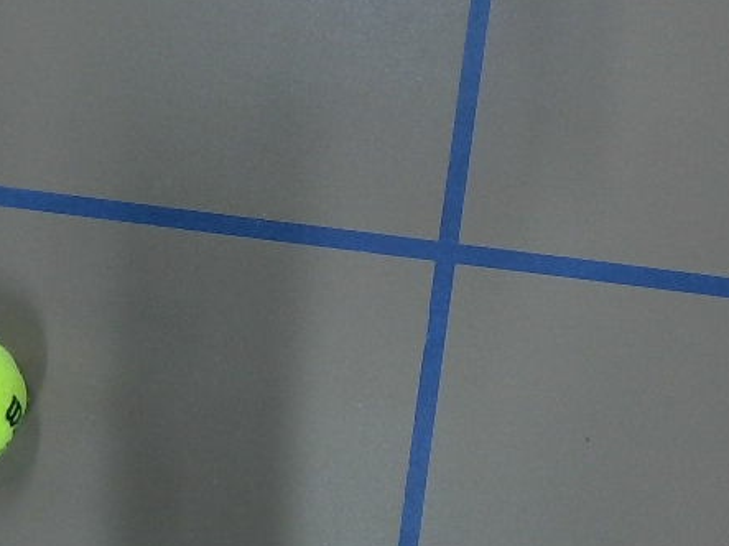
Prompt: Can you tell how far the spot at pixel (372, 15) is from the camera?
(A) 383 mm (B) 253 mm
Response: A

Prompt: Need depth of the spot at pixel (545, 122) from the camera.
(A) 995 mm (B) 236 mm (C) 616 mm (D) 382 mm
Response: D

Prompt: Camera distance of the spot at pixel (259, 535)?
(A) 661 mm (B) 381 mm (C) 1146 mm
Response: B

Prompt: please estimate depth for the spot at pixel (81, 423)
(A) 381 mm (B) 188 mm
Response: A

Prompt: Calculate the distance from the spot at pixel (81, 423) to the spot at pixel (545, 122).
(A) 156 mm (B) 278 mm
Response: B

